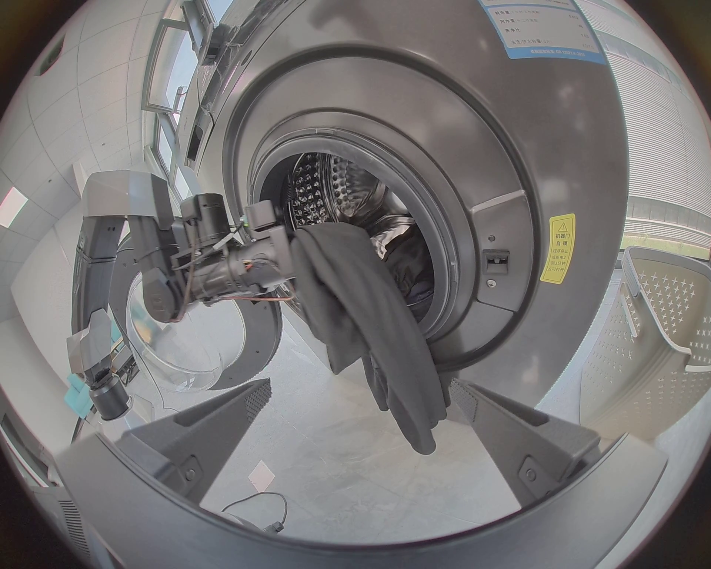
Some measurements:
Q: Camera-to-surface at (254, 368) range (m)?
A: 0.427
Q: The surface at (317, 346) from the surface at (251, 217), distance (m)?
A: 0.464
Q: Given 0.3 meters, is the surface at (317, 346) nearer the camera than that? Answer yes or no.
A: no
Q: farther from camera: the surface at (449, 182) or the surface at (243, 250)?
A: surface at (243, 250)
Q: How far does the camera sit from the surface at (207, 154) (m)?
A: 0.241
Q: Quick one: depth of the surface at (251, 217) (m)?
A: 0.164
Q: Can you tell how far the surface at (317, 143) is from the camera (m)?
A: 0.149
